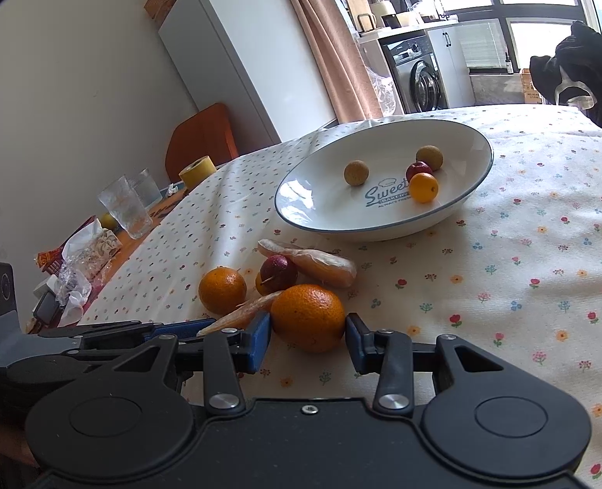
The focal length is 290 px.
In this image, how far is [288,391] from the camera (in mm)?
153

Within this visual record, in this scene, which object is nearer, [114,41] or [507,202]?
[507,202]

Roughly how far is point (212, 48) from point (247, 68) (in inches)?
8.02

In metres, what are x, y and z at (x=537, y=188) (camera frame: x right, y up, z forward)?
(0.200, 0.048, 0.181)

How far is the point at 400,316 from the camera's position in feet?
0.532

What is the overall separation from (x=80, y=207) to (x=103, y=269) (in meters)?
0.890

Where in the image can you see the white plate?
(301,210)

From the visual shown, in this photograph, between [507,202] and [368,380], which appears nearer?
[368,380]

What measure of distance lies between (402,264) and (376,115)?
1255 mm

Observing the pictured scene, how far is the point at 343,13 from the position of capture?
998mm

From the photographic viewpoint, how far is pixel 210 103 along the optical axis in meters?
1.194

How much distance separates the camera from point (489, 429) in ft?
0.129

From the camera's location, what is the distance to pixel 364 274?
7.94 inches

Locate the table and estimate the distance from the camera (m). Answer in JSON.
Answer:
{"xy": [514, 245], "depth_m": 0.158}

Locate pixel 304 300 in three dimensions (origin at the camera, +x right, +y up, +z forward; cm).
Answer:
(0.1, -2.6, 13.5)

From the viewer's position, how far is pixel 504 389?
0.050m

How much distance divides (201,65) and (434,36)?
166.6cm

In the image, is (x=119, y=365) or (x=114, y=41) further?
(x=114, y=41)

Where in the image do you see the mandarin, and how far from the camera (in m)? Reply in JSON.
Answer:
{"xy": [308, 316], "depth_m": 0.130}

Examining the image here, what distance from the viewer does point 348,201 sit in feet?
0.918
